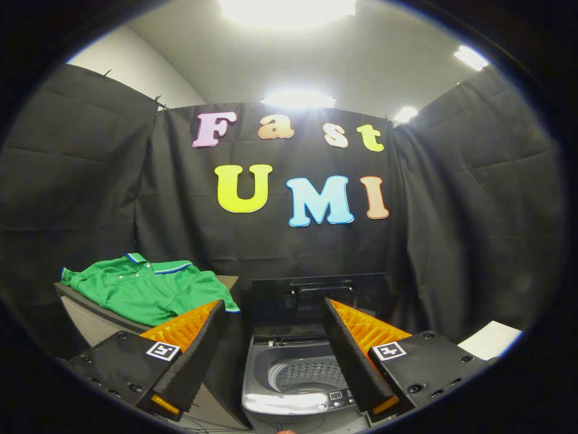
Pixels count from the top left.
Find the green polo shirt and give the pixel. x=144, y=293
